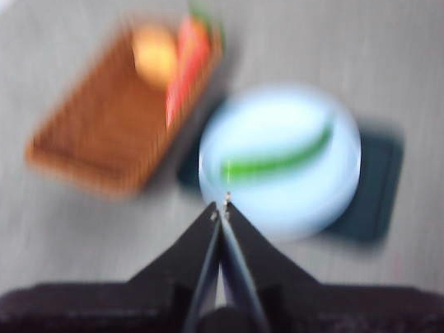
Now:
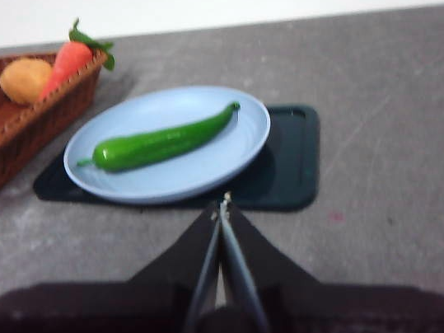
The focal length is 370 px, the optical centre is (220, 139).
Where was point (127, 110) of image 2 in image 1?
[240, 114]
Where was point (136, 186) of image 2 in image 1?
[249, 196]
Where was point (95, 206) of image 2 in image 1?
hidden
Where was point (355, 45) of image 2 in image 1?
out of view
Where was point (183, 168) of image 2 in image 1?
[284, 185]
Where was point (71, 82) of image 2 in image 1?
[197, 91]
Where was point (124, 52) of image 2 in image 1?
[229, 5]
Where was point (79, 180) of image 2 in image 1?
[211, 192]
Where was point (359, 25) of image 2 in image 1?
out of view
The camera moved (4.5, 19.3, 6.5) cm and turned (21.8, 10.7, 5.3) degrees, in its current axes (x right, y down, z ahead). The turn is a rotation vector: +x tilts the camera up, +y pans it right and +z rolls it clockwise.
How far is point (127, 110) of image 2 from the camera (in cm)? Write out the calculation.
In image 1: (240, 114)
Lens distortion: small
Corrected for the turn = (240, 114) rotated by (-21.8, -10.7, -5.3) degrees = (173, 261)
Shift in y = 261 - 110 = 151 px
Pixels from centre = 261 - 139 = 122 px
Depth = (focal length × move down - pixels from centre × move ahead) / shift = (370 × 19.3 - 122 × 6.5) / 151 = (7141 - 793) / 151 = 6348 / 151 = 42.0 cm
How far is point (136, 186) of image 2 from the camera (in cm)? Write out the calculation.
In image 1: (249, 196)
Lens distortion: small
Corrected for the turn = (249, 196) rotated by (-21.8, -10.7, -5.3) degrees = (191, 358)
Shift in y = 358 - 186 = 172 px
Pixels from centre = 358 - 139 = 219 px
Depth = (focal length × move down - pixels from centre × move ahead) / shift = (370 × 19.3 - 219 × 6.5) / 172 = (7141 - 1423.5) / 172 = 5717.5 / 172 = 33.2 cm
